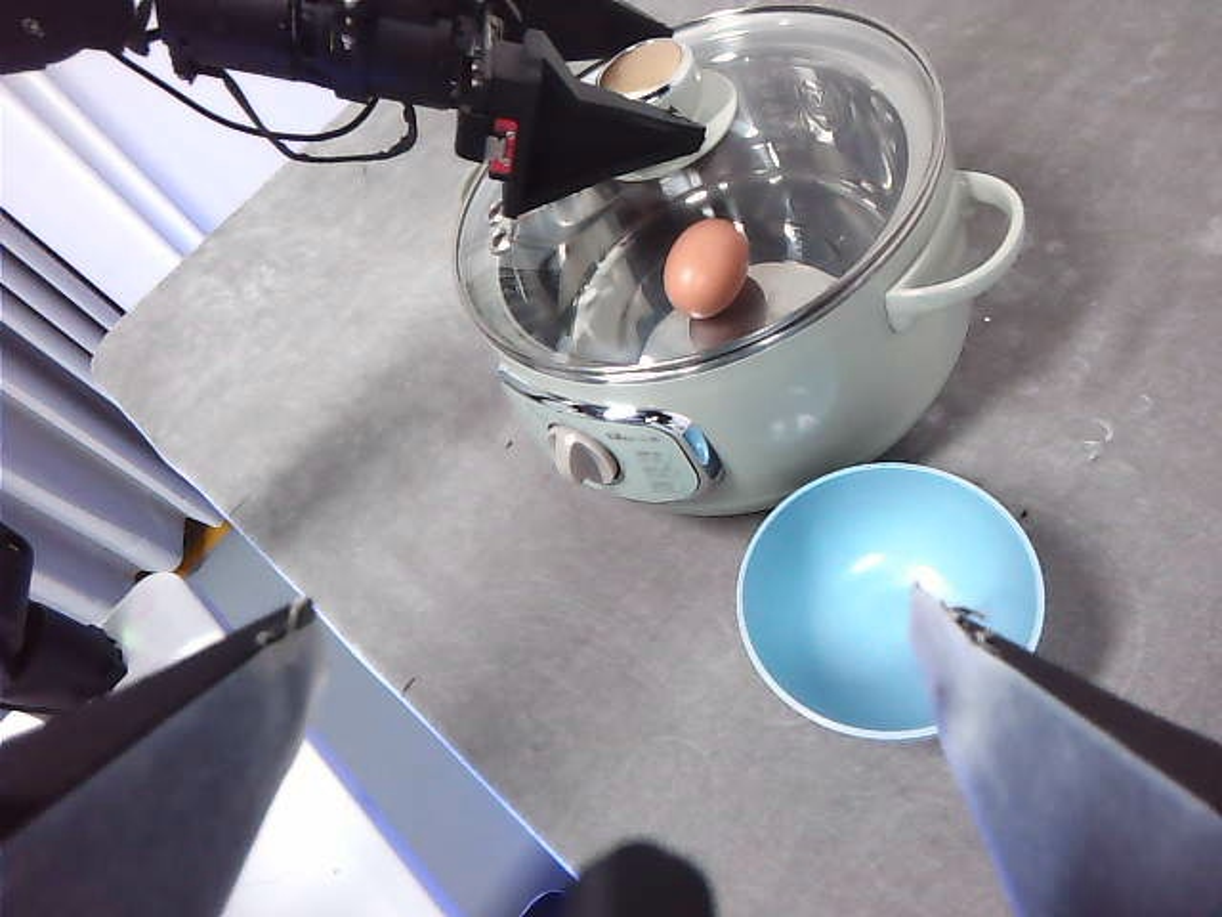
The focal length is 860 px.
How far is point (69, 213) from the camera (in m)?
1.395
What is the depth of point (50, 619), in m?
0.534
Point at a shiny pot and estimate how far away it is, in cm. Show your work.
Position in the image: (655, 405)
Opposite edges: (528, 429), (942, 119)
Size in pixels = √((942 − 528)² + (429 − 119)²) = 517 px
Actual size ≈ 23.3 cm
Distance = focal length × actual size / size in pixels = 860 × 23.3 / 517 = 38.8 cm
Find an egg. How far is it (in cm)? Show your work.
Position in the image: (707, 258)
Opposite edges: (684, 312), (728, 223)
Size in pixels = √((728 − 684)² + (312 − 223)²) = 99 px
Actual size ≈ 5.2 cm
Distance = focal length × actual size / size in pixels = 860 × 5.2 / 99 = 45.2 cm
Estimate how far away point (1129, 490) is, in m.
0.395
